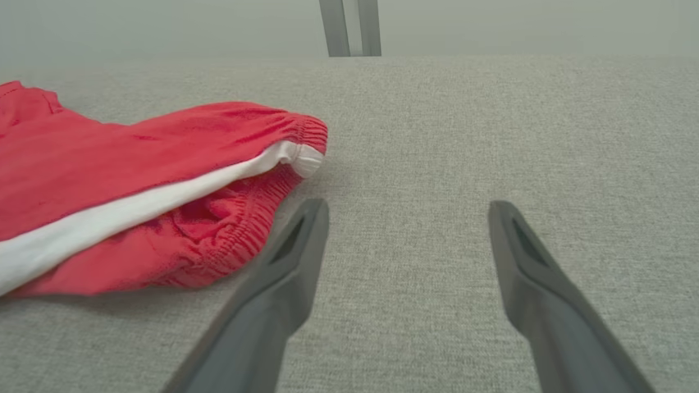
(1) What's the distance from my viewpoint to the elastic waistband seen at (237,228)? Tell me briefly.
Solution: About 185 mm.
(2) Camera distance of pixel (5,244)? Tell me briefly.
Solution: 192 mm from the camera.
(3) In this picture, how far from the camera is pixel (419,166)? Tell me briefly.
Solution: Roughly 241 mm.
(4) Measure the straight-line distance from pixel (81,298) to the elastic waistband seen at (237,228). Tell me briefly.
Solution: approx 85 mm
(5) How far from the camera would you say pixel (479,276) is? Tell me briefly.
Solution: Somewhere near 181 mm.
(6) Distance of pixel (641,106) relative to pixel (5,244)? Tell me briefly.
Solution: Best guess: 386 mm.
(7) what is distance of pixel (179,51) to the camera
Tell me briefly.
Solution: Around 759 mm.
